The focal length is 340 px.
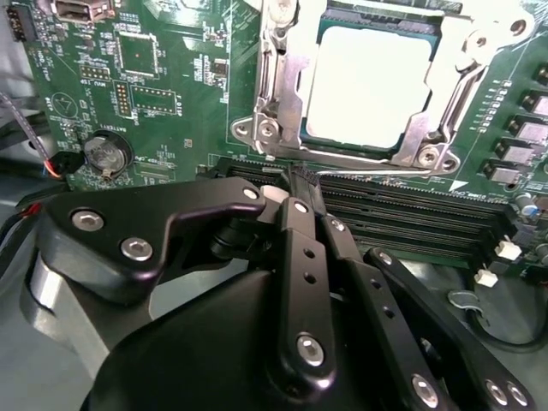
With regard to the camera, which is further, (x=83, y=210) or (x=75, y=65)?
(x=75, y=65)

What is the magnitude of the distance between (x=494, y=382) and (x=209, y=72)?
13.8cm

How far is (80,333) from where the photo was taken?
0.068 m

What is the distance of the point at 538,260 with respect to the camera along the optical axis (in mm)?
179

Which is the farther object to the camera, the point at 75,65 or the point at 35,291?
the point at 75,65

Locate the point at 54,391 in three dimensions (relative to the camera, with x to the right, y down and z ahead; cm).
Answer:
(-8.0, 6.9, 12.3)

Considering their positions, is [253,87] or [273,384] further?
[253,87]

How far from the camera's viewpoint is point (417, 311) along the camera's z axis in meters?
0.102

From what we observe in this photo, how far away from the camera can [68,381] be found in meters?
0.126

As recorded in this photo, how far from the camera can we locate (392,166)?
15.2 centimetres

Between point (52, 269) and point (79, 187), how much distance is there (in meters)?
0.135

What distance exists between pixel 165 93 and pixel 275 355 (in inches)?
4.86

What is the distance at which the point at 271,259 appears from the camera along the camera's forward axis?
0.102m

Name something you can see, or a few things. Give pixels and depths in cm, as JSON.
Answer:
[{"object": "cpu cover", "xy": [429, 137], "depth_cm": 14.2}]

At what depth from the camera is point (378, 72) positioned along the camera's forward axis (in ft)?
0.408

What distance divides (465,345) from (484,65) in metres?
0.097

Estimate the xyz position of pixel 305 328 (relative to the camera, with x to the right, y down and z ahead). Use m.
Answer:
(0.007, 0.026, 0.069)

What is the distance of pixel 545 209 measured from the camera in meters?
0.159
